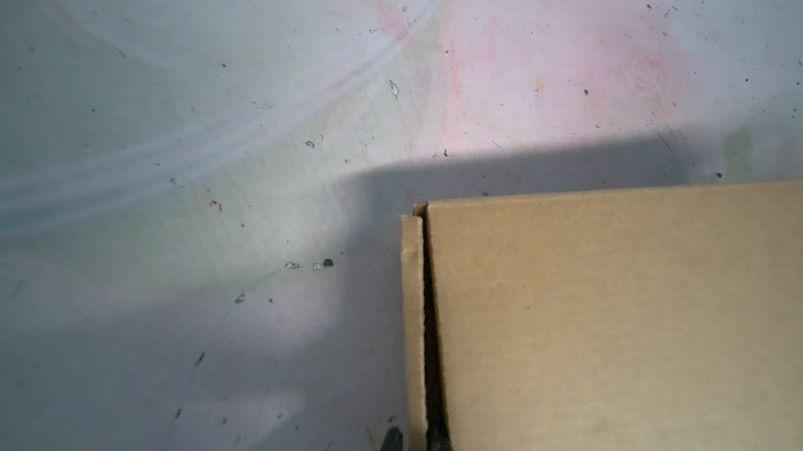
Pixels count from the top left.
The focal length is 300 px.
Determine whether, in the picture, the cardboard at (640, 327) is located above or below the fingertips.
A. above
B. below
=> A
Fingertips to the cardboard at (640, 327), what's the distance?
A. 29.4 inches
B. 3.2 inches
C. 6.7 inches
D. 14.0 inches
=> B
